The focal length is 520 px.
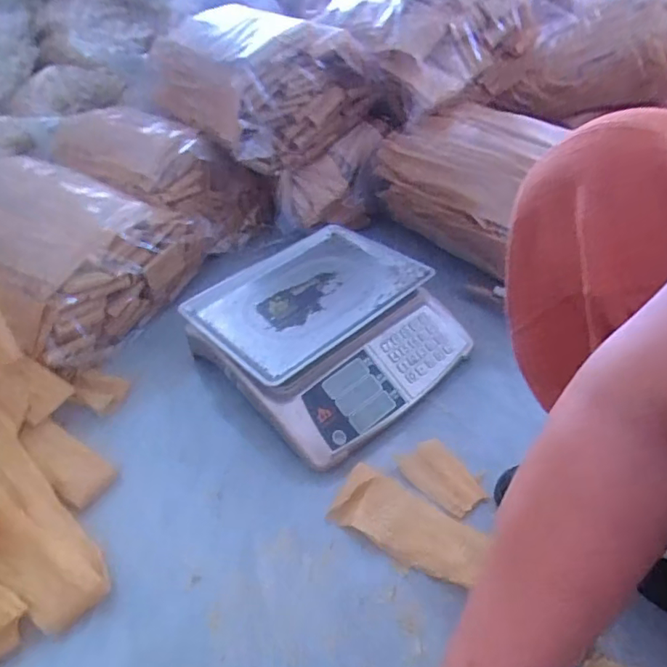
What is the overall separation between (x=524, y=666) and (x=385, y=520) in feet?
1.153

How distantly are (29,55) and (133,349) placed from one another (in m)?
0.819

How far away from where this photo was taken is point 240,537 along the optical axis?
64.6cm

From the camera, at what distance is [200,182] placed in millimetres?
993

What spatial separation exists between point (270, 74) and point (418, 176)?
0.310 m

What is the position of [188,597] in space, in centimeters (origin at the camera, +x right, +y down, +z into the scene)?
(-16.4, 29.9, 59.4)

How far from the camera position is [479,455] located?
0.711m

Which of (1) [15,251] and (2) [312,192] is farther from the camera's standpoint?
(2) [312,192]

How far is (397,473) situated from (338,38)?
77.1cm

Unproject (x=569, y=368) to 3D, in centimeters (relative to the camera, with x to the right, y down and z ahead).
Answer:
(19.7, 2.9, 43.8)

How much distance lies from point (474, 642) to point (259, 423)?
50.8 centimetres

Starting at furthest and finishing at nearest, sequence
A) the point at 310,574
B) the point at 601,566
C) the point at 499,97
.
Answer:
the point at 499,97
the point at 310,574
the point at 601,566

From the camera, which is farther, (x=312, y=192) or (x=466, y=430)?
(x=312, y=192)

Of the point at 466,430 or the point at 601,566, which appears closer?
the point at 601,566

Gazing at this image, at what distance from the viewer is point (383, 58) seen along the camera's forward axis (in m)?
0.979

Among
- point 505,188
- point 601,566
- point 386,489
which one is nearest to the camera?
point 601,566

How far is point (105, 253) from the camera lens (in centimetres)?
85.7

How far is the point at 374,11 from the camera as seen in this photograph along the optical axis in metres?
1.033

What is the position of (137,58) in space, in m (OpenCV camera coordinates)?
(-0.479, -0.673, 1.282)

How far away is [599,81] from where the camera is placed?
101.3cm

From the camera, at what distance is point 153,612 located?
58.4 centimetres

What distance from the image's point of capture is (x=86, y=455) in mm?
731

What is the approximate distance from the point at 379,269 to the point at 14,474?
1.952ft
